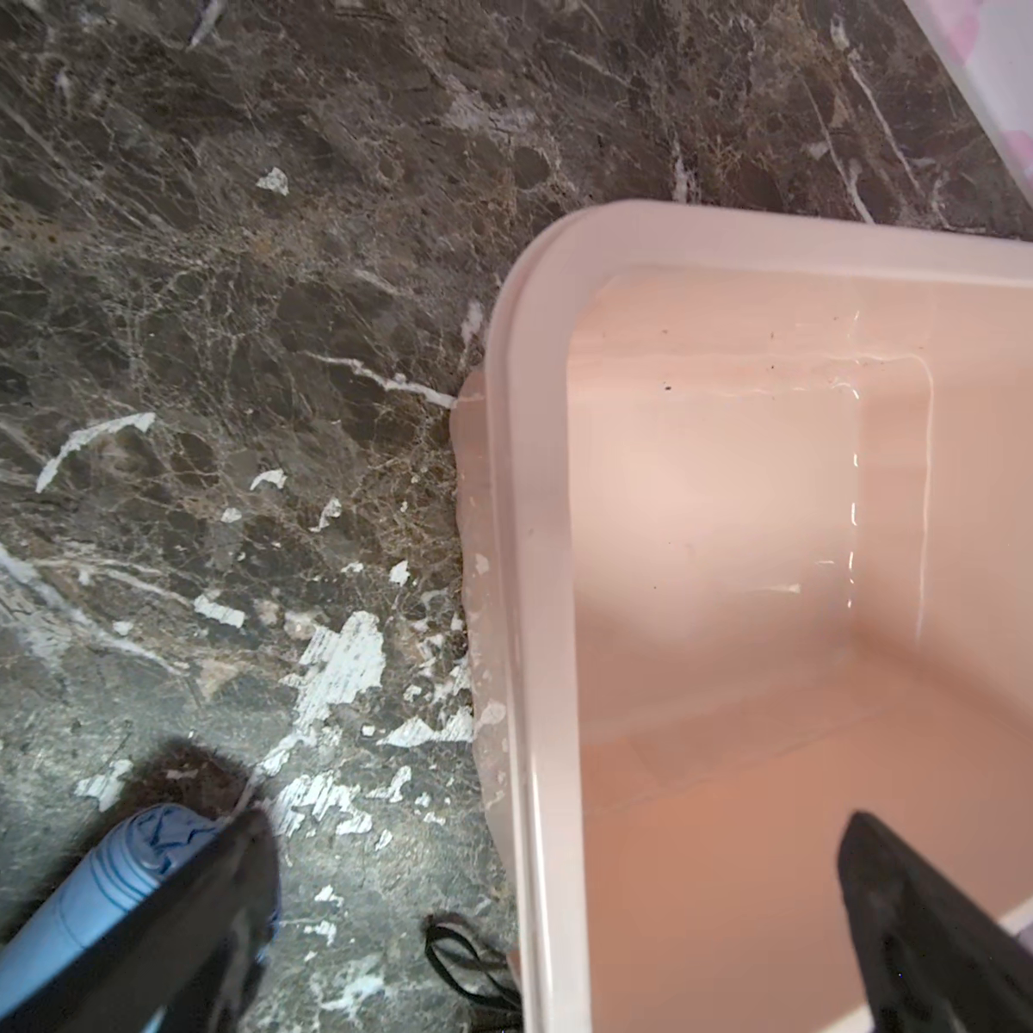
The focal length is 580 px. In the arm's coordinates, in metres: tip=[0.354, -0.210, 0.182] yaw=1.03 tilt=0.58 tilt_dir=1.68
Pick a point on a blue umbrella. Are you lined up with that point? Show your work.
Blue umbrella: at (107, 893)
Where the gripper would land: (370, 596)
Error right in the image ≈ -0.089 m
Error up in the image ≈ -0.072 m
Image right, in the arm's axes = (cos(yaw), sin(yaw)) = (cos(1.03), sin(1.03)) = (0.515, 0.857)
Image up, in the arm's axes = (-sin(yaw), cos(yaw)) = (-0.857, 0.515)
Move = error right × image right + error up × image up = -0.089 × (0.515, 0.857) + (-0.072) × (-0.857, 0.515) = (0.016, -0.113) m
New position = tip + move = (0.354, -0.210) + (0.016, -0.113) = (0.370, -0.323) m
Distance to move = √(0.016² + (-0.113)²) = 0.114 m
Lined up (within 0.02 m)? 0.114 ≥ 0.02, so no
